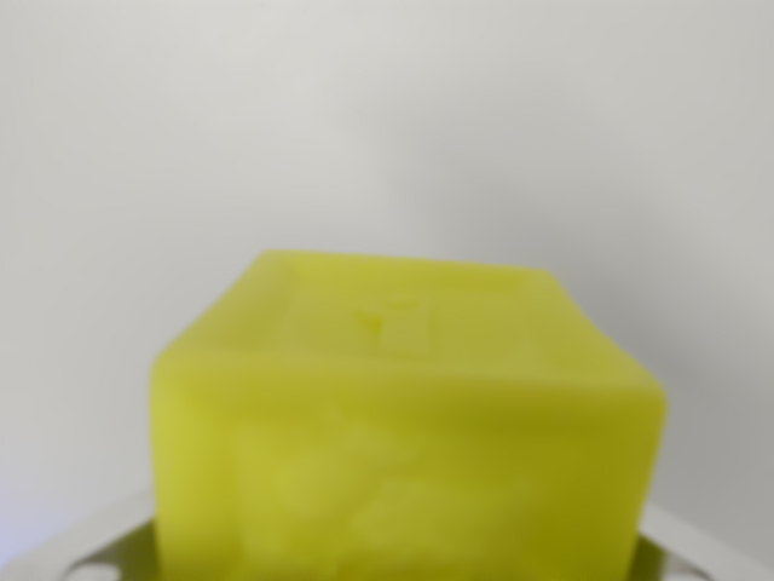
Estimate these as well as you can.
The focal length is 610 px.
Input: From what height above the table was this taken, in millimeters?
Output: It's 344mm up.
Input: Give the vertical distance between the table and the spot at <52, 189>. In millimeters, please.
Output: Its height is 0mm.
